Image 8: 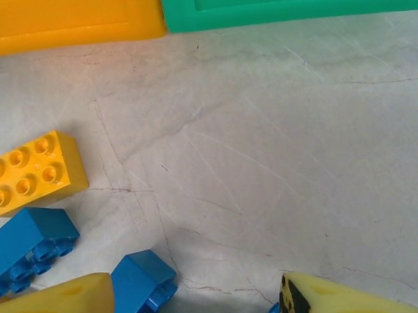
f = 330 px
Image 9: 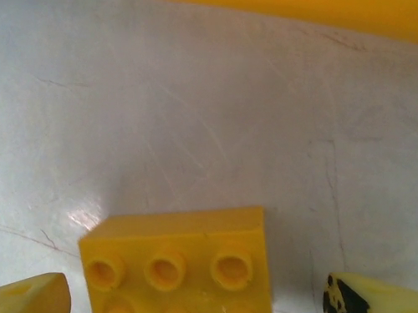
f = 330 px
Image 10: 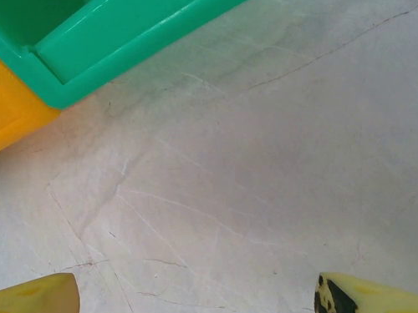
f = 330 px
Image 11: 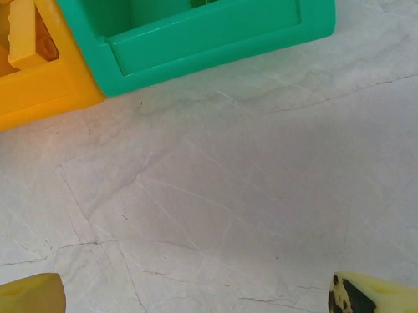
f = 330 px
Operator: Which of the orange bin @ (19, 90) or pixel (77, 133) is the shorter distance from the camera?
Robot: Should be the orange bin @ (19, 90).
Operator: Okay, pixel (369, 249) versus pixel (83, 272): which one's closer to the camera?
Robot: Going with pixel (369, 249).
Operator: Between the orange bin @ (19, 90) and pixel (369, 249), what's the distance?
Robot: 19.8 centimeters
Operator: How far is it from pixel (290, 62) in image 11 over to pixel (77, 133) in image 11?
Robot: About 13.9 centimeters, straight-line.
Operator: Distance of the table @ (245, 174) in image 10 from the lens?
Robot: The camera is 13.9 centimeters from the table @ (245, 174) in image 10.
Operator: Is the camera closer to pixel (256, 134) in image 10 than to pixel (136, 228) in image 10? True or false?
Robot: true
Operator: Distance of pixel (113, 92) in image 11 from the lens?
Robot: 17.4 centimeters from the camera.
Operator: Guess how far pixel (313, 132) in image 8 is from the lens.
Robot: The depth is 16.7 centimeters.
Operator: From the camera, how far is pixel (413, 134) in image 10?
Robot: 11.3 centimeters.
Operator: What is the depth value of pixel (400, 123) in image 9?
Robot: Roughly 8.5 centimeters from the viewpoint.
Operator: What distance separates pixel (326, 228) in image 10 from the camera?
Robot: It's 12.3 centimeters away.
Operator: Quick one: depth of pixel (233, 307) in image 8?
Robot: Maybe 15.7 centimeters.
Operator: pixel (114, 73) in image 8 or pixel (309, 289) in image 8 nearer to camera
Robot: Pixel (309, 289) in image 8 is closer.
